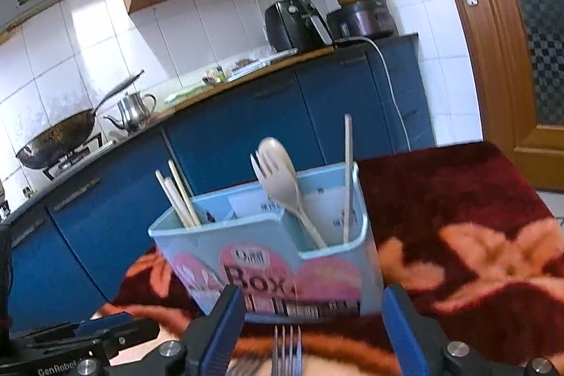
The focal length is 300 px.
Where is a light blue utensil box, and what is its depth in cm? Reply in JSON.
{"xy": [249, 244], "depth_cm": 21.4}
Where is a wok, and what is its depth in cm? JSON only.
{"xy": [68, 134], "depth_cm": 66.0}
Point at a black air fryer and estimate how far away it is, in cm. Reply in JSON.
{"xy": [292, 23], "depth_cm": 107.6}
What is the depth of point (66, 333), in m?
0.176
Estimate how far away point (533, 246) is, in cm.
22.3
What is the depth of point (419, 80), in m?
1.361
